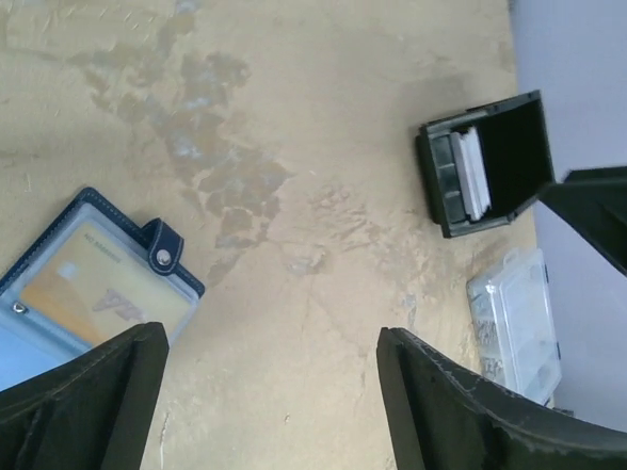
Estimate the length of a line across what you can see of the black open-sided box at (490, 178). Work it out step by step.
Physical span ≈ 12.5 cm
Edge pixels: (473, 108), (502, 224)
Span in the image = √((502 - 473)² + (224 - 108)²) = 120 px
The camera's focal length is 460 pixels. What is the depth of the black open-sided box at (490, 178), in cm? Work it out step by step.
Depth = focal length · physical span / span in the image = 460 · 12.5 / 120 = 47.9 cm
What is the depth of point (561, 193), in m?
0.317
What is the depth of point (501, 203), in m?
0.498
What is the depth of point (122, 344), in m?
0.117
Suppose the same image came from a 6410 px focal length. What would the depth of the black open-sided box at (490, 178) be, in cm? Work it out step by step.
Depth = focal length · physical span / span in the image = 6410 · 12.5 / 120 = 667.7 cm
